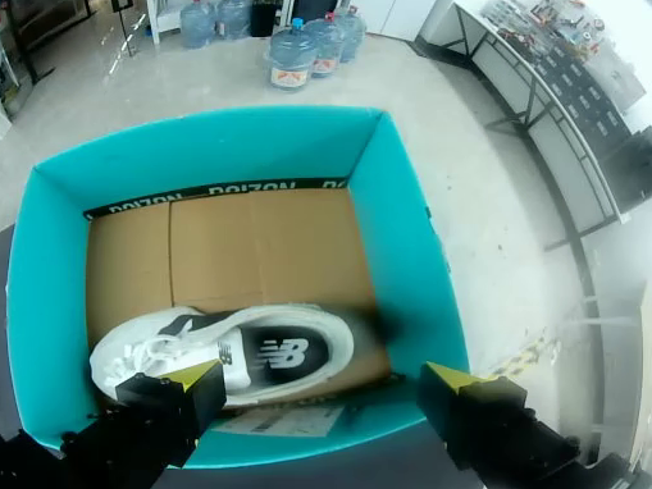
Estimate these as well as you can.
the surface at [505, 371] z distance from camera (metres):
1.2
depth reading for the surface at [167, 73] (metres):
1.4
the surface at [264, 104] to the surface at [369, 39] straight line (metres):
1.5
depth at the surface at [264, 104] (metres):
1.5
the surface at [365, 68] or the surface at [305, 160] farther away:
surface at [365, 68]
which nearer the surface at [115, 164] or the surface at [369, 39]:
surface at [115, 164]
